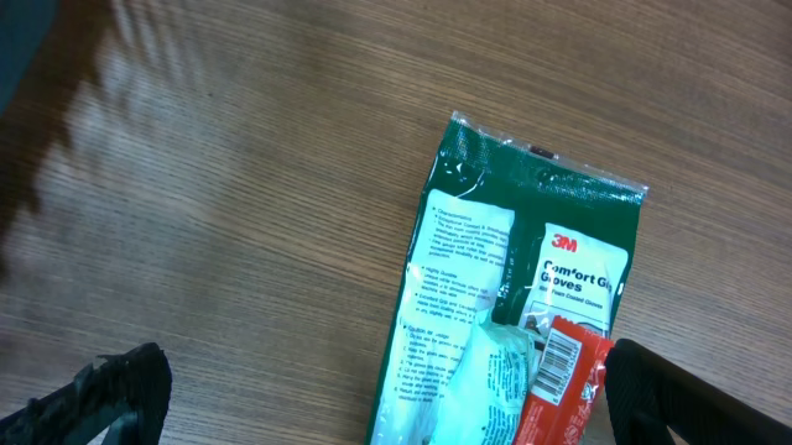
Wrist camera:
Robot hand: nearer to the red tube-like pack or to the green packet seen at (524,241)? Tell me briefly.
It's the red tube-like pack that's closer.
